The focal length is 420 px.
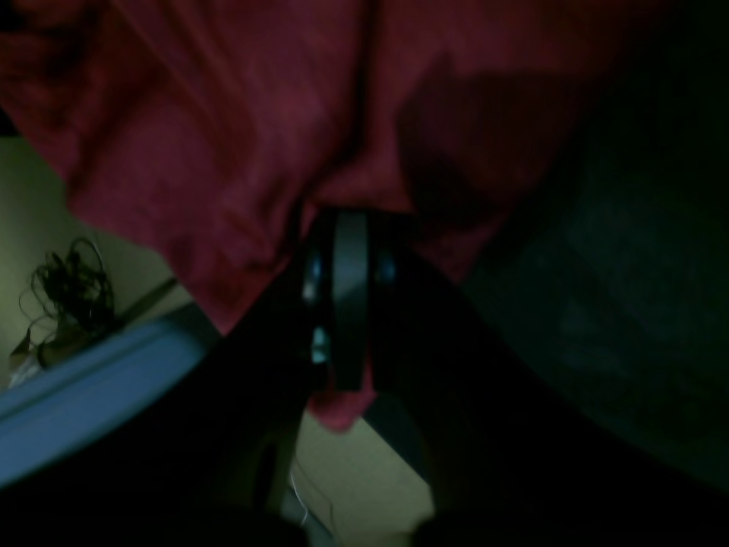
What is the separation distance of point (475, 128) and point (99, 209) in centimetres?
12.9

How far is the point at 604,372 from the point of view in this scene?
0.419 feet

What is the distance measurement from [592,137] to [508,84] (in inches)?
1.07

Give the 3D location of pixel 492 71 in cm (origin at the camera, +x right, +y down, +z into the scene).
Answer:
(3.0, -4.8, 9.9)

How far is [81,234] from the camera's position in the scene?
6.081 ft

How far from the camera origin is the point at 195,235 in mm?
147

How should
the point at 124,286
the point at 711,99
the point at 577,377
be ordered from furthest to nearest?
the point at 124,286
the point at 577,377
the point at 711,99

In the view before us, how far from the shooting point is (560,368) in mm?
134

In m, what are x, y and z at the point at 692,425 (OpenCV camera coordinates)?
(0.095, 0.044, 0.121)

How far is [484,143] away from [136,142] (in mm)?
113

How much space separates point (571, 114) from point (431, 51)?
3.7cm

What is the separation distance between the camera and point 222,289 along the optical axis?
152 millimetres

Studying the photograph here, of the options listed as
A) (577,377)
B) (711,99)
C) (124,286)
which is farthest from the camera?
(124,286)

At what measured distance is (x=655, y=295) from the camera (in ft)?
0.372

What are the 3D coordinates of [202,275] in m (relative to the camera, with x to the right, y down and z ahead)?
(-0.059, 0.001, 0.152)

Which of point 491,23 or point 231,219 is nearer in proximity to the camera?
point 491,23

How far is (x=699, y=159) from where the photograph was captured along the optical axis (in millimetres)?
98

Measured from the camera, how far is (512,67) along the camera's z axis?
0.320 ft

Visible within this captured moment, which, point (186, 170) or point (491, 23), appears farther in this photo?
point (186, 170)

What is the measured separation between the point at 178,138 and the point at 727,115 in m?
0.150

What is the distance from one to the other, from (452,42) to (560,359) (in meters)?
0.098

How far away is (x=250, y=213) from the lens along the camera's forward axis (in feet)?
0.444

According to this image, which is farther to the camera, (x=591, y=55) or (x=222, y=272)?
(x=222, y=272)
